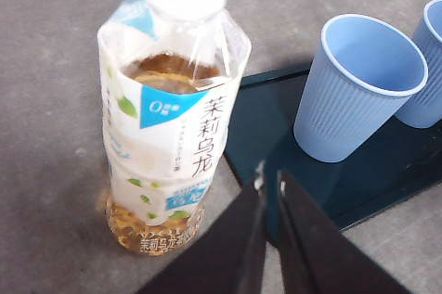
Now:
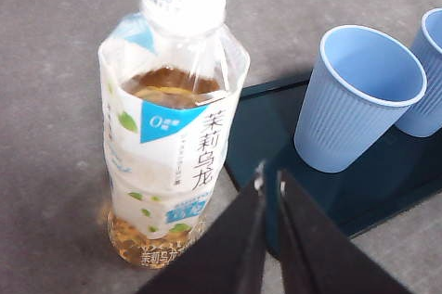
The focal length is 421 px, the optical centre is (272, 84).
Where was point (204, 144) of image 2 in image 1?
[204, 130]
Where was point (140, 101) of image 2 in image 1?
[140, 86]
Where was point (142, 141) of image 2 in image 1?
[142, 126]
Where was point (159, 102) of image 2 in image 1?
[159, 87]
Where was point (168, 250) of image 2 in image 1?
[167, 237]
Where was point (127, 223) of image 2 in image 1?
[126, 209]
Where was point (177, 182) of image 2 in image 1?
[177, 168]
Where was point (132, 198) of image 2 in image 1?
[131, 185]
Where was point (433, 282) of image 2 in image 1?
[431, 272]
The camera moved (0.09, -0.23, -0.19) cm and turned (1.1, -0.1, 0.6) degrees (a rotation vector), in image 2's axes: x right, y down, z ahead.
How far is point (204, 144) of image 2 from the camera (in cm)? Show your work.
In image 1: (204, 130)
Lens distortion: small
With the camera's turn undone = (204, 130) rotated by (-1.1, 0.1, -0.6) degrees = (205, 139)
Parallax in y = 139 - 144 = -5 px, too small to triangulate
Depth by eye: about 18.7 cm
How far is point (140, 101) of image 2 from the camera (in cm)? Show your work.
In image 1: (140, 86)
Lens distortion: small
With the camera's turn undone = (140, 86) rotated by (-1.1, 0.1, -0.6) degrees = (141, 95)
Parallax in y = 95 - 101 = -6 px, too small to triangulate
Depth by eye: about 16.0 cm
